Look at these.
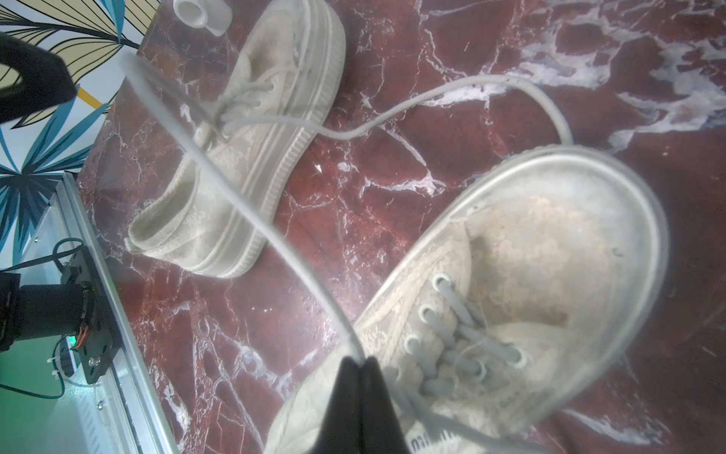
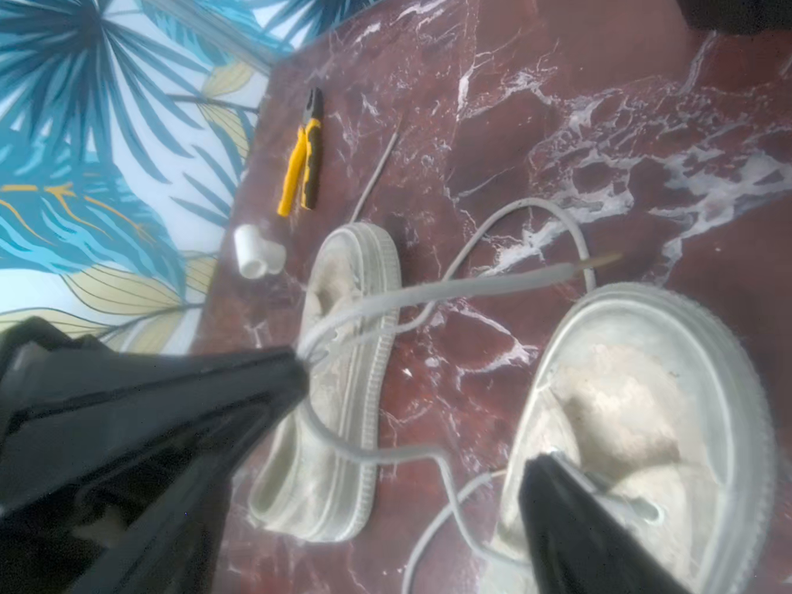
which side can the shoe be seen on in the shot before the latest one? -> right
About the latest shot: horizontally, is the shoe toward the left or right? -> right
